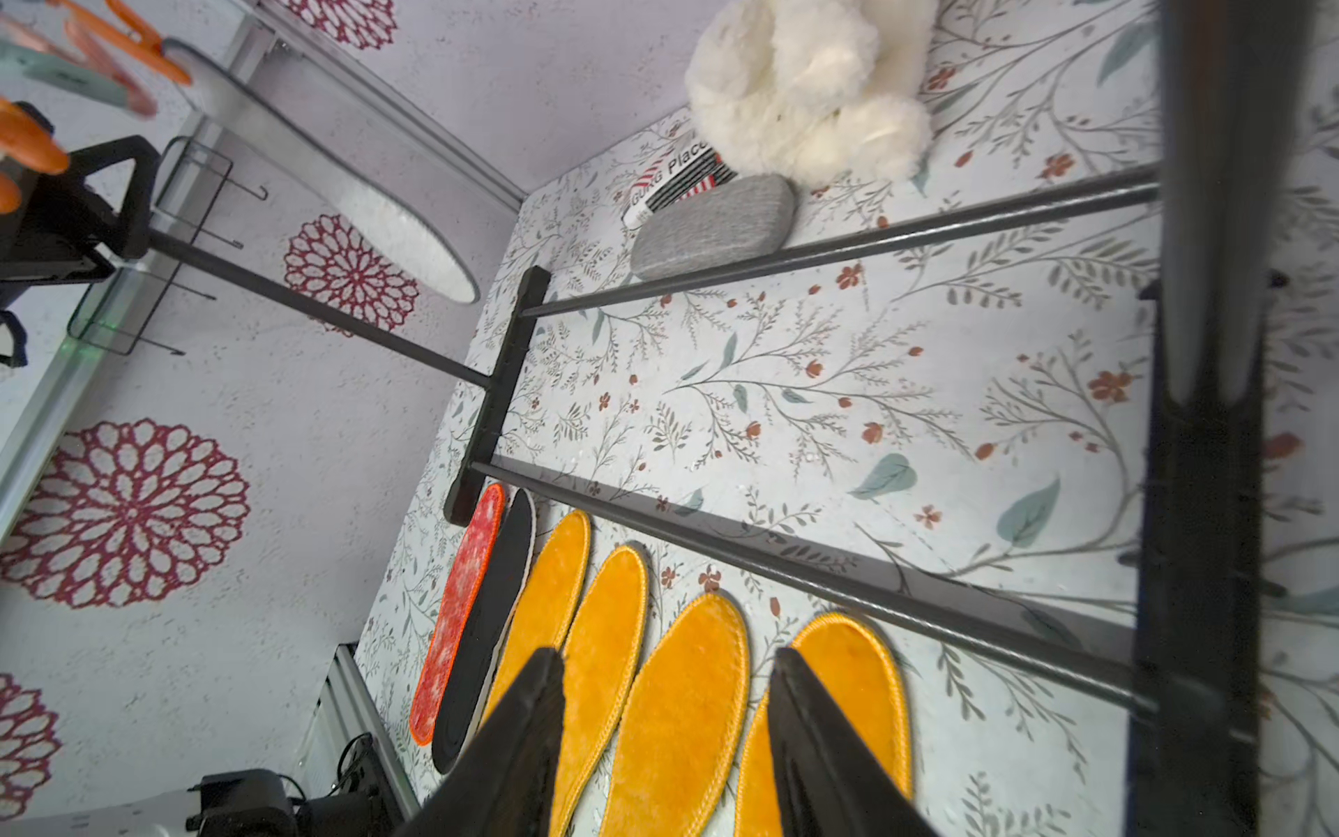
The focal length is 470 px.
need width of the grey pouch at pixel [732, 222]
About 2.4 in.
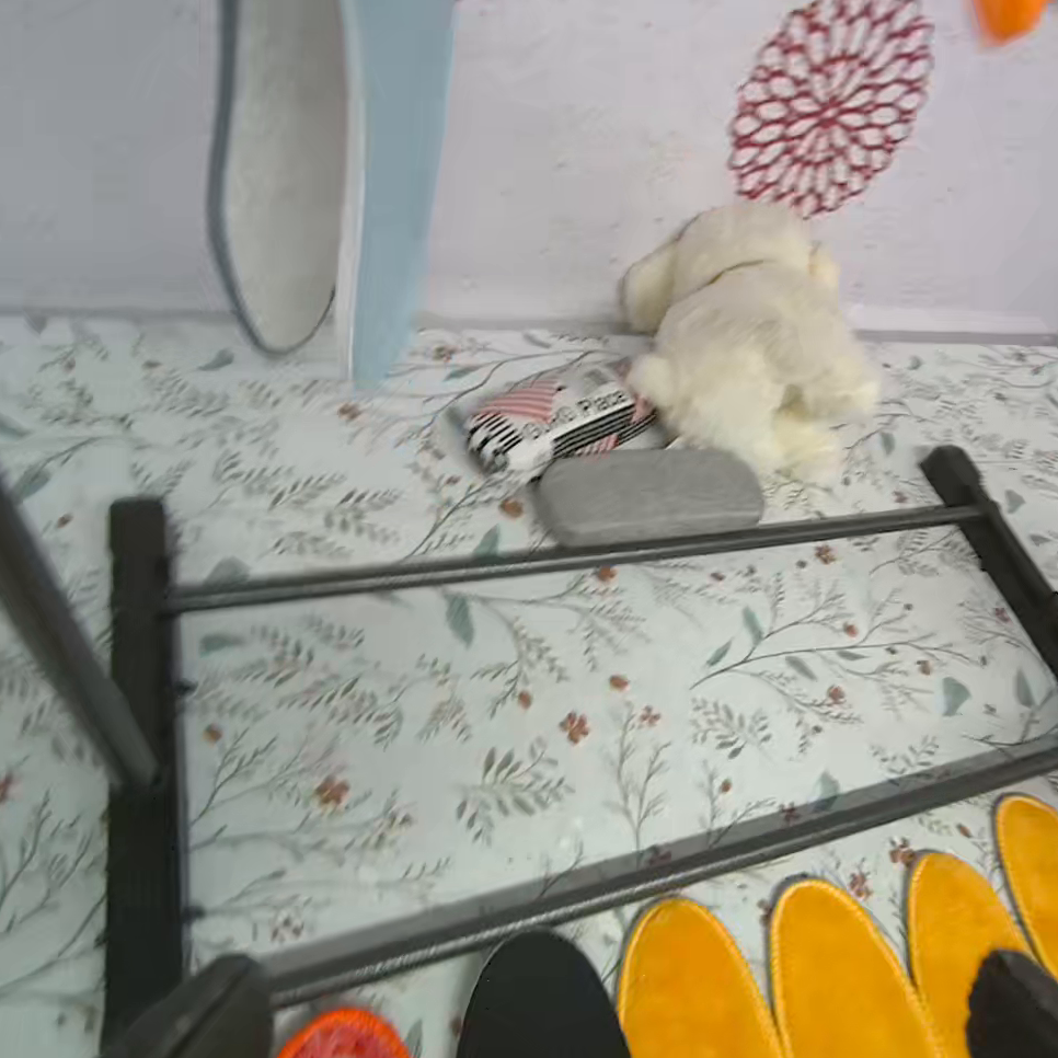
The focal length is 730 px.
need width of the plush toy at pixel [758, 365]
About 6.5 in.
